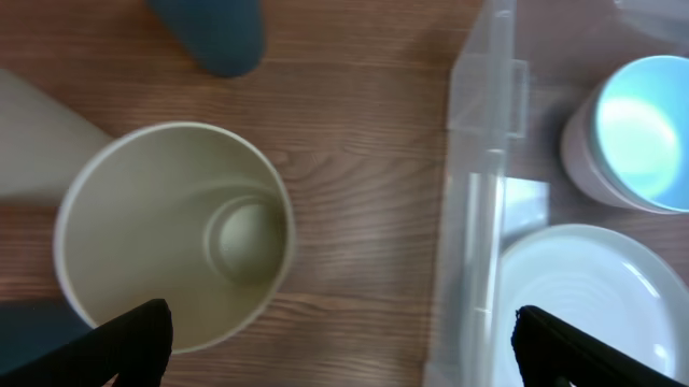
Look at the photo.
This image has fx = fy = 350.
Operator: Would you disagree or agree that, from the camera's view, the beige cup at 51,140 is not on the gripper's left?
Robot: disagree
Operator: Which side, left or right, should the arm veer to deliberately nudge the container at 546,46?
Robot: right
